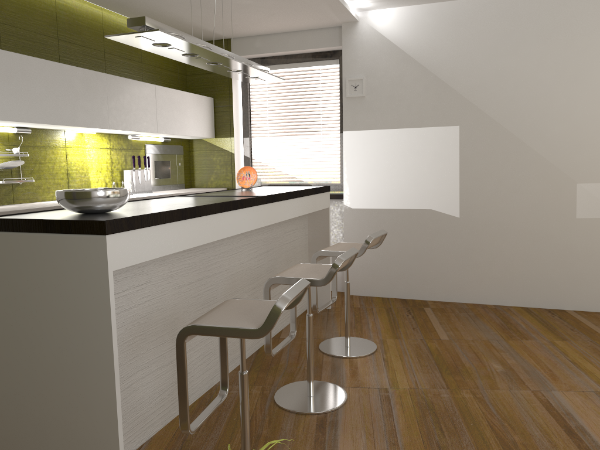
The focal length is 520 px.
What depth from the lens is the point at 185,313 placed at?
2.84 meters

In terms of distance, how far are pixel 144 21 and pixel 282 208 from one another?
59.1 inches

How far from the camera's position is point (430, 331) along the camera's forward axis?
13.5 ft

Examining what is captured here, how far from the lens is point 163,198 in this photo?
3.33m

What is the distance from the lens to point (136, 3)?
427 centimetres

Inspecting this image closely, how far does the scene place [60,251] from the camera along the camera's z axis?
202 cm

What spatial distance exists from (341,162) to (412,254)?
3.98 ft

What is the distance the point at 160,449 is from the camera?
246 centimetres

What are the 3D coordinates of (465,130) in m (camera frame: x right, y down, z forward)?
(1.50, -0.85, 4.72)

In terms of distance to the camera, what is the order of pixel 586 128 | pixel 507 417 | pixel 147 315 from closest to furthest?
1. pixel 147 315
2. pixel 507 417
3. pixel 586 128

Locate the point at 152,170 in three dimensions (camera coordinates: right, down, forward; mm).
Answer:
(-1471, -539, 5166)

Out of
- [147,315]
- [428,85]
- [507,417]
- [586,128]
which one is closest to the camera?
[147,315]

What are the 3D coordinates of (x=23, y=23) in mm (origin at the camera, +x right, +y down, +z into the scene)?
(-1983, -1445, 3721)

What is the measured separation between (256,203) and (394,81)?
2.39 m

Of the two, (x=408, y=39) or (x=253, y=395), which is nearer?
(x=253, y=395)

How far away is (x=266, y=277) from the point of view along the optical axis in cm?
390

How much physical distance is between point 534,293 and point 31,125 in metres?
4.31

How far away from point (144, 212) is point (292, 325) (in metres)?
1.27

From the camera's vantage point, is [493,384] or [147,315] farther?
[493,384]

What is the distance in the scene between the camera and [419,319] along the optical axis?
4.43 meters

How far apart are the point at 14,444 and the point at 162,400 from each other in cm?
67

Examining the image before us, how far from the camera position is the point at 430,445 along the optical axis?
8.05ft

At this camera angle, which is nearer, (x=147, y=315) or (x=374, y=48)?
(x=147, y=315)
